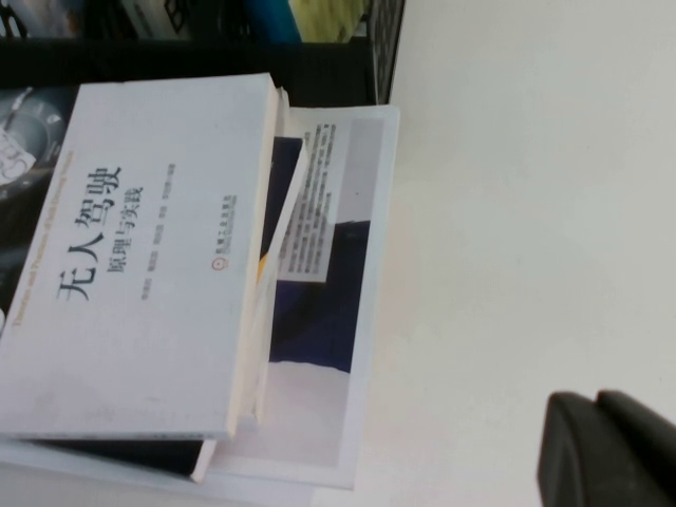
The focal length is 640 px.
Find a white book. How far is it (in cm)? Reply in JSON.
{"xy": [130, 316], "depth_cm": 27.9}
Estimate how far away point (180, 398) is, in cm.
25.7
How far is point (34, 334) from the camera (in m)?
0.279
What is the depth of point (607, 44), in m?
0.449
